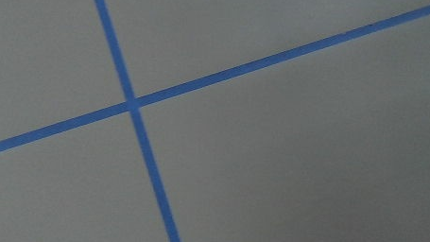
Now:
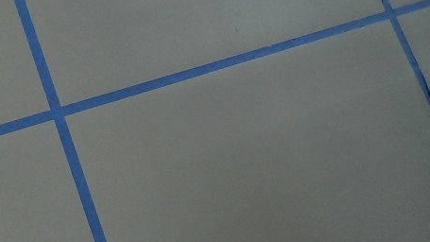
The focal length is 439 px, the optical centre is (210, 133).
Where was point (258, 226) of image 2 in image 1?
[329, 220]
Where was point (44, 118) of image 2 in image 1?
[120, 110]
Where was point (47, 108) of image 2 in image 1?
[123, 99]
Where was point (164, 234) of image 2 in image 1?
[235, 225]
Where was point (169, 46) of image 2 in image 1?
[240, 36]
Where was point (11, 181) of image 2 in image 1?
[90, 170]
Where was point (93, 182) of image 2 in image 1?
[165, 173]
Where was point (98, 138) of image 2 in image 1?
[170, 129]
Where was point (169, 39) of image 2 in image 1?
[240, 28]
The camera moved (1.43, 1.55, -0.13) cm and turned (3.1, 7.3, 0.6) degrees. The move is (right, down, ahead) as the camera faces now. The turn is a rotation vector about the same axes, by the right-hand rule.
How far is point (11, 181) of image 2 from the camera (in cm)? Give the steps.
Match in image 1: (90, 170)
Lens distortion: small
Without the rotation = (90, 170) rotated by (-3.1, -7.3, -0.6) degrees = (27, 198)
Parallax in y = 198 - 181 = 17 px
Pixels from centre = 198 - 133 = 65 px
Depth = (focal length * move down - pixels from centre * move ahead) / parallax = (439 * 1.55 - 65 * (-0.13)) / 17 = (680.45 - (-8.45)) / 17 = 688.9 / 17 = 40.5 cm
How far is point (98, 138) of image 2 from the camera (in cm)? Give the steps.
Match in image 1: (170, 129)
Lens distortion: small
Without the rotation = (170, 129) rotated by (-3.1, -7.3, -0.6) degrees = (113, 154)
Parallax in y = 154 - 138 = 16 px
Pixels from centre = 154 - 133 = 21 px
Depth = (focal length * move down - pixels from centre * move ahead) / parallax = (439 * 1.55 - 21 * (-0.13)) / 16 = (680.45 - (-2.73)) / 16 = 683.18 / 16 = 42.7 cm
